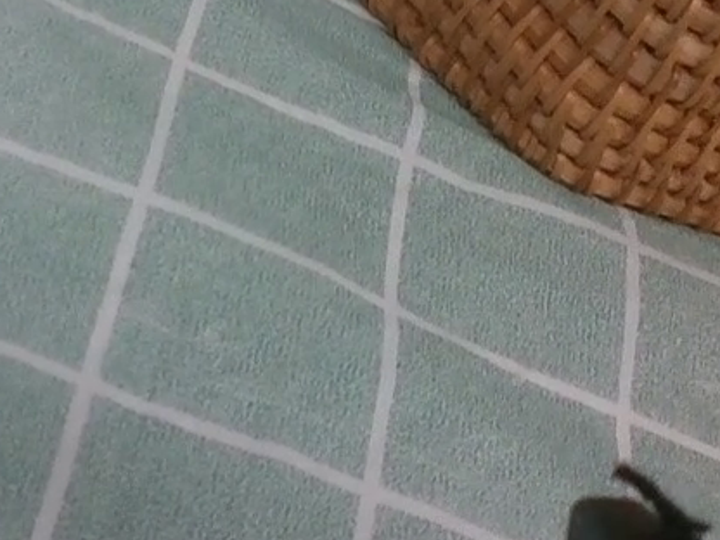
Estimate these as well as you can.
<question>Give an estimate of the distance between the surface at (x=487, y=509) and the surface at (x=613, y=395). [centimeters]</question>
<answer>The distance is about 4.3 cm.</answer>
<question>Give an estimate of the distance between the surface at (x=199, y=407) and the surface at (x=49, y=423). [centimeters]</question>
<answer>The distance is about 2.6 cm.</answer>
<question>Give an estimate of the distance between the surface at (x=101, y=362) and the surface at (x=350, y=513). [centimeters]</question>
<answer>The distance is about 4.5 cm.</answer>
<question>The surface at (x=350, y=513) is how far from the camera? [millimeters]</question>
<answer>244 mm from the camera.</answer>
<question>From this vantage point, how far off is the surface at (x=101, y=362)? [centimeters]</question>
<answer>About 23.9 cm.</answer>
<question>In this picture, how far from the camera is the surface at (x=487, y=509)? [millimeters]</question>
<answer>Around 258 mm.</answer>
